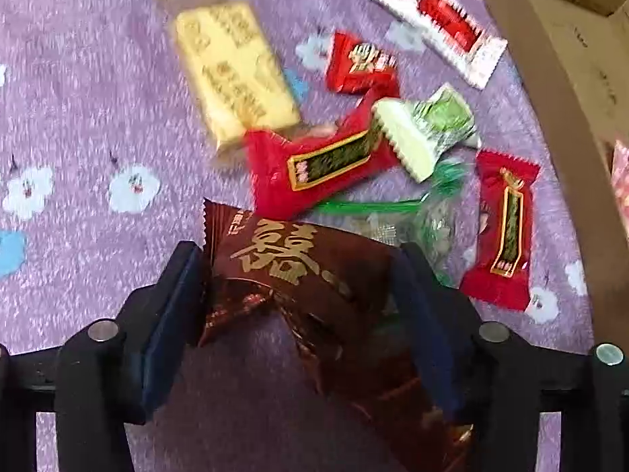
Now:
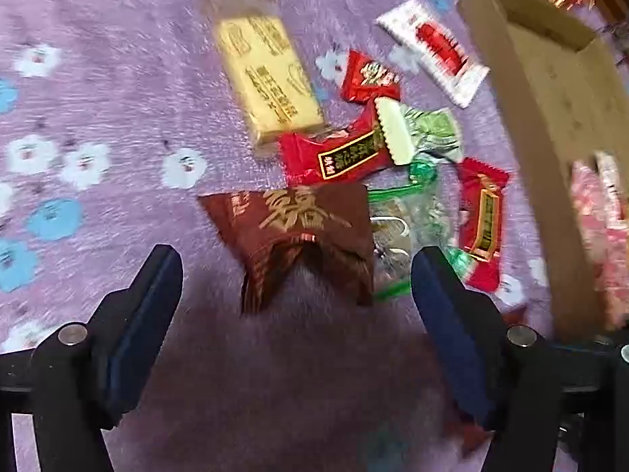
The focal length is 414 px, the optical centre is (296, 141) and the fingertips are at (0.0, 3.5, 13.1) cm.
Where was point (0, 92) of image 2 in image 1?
out of view
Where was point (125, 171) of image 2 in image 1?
[69, 196]
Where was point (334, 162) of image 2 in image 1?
[310, 168]
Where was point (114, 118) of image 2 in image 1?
[59, 137]
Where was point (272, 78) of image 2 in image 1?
[236, 74]
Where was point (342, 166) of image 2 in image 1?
[319, 173]
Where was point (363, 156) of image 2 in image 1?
[350, 161]
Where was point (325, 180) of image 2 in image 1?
[296, 192]
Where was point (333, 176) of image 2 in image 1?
[307, 186]
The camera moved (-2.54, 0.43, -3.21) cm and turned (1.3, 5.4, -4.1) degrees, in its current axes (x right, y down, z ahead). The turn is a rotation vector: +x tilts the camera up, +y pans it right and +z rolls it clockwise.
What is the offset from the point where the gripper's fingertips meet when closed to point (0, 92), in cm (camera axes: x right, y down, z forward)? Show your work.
Match in image 1: out of view, so can't triangulate
Depth by eye: about 14.2 cm
Right of the camera: about -12.6 cm
Down from the camera: about -2.1 cm
Offset = (right, down, depth) - fingertips = (-12.6, -2.1, 14.2) - (0.0, 3.5, 13.1) = (-12.6, -5.6, 1.1) cm
Between the fingers? no
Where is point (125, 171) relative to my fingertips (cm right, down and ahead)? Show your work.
Match in image 1: (69, 196)
Lens distortion: too large to triangulate
Depth by eye: about 15.2 cm
Right of the camera: about -6.7 cm
Down from the camera: about 1.2 cm
Offset = (right, down, depth) - fingertips = (-6.7, 1.2, 15.2) - (0.0, 3.5, 13.1) = (-6.7, -2.3, 2.1) cm
Between the fingers? no
